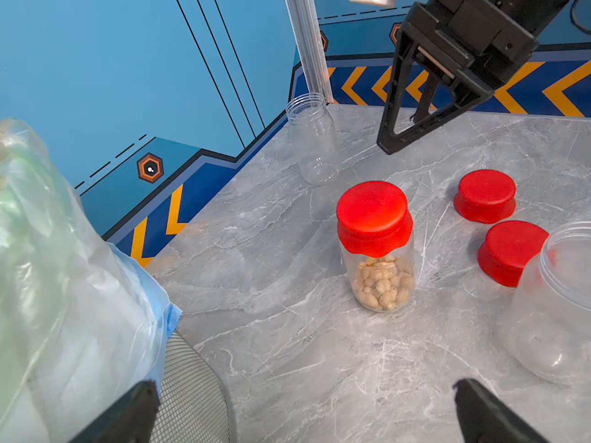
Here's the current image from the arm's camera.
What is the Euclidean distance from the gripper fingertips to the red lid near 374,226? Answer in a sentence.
The red lid near 374,226 is located 18.4 cm from the end effector's fingertips.
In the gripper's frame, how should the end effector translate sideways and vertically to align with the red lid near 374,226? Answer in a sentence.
In the gripper's own frame, pointing the fingers straight at the red lid near 374,226 calls for a shift of 5.6 cm right and 3.4 cm down.
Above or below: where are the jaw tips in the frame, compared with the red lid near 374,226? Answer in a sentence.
In the frame, the jaw tips are below the red lid near 374,226.
